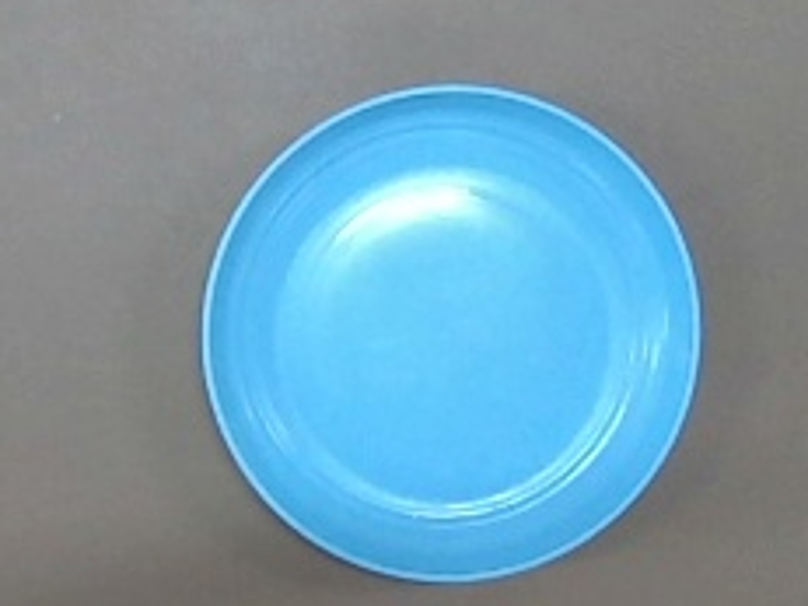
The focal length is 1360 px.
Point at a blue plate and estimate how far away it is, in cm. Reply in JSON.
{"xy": [452, 334], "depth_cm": 55.5}
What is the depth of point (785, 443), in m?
0.564
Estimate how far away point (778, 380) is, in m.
0.562
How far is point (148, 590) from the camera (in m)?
0.572
